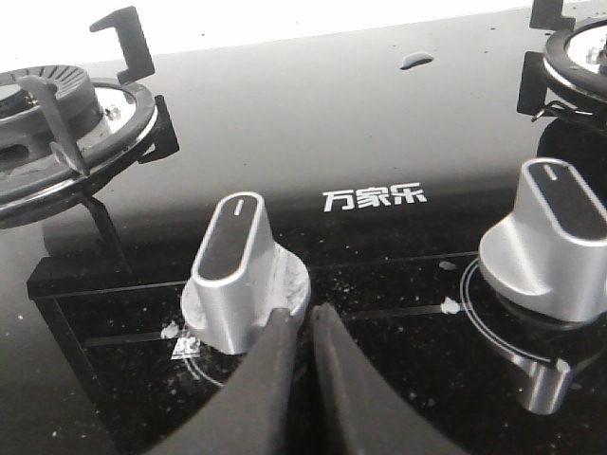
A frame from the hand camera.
| finger alignment to the silver knob | left by 1.7 cm; up by 1.1 cm |
| end effector approach offset of the silver knob | 1.6 cm |
